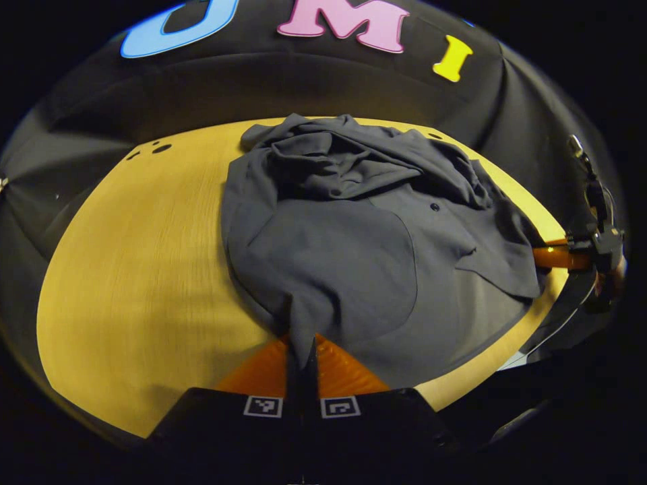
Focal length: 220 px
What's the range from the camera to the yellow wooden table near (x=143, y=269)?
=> Around 16.1 cm
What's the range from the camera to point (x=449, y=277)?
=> Around 18.5 cm
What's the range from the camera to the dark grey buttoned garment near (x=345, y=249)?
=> Around 18.8 cm
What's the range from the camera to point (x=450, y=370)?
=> Around 12.0 cm
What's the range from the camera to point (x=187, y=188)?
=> Around 25.7 cm
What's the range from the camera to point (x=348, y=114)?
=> Around 55.9 cm
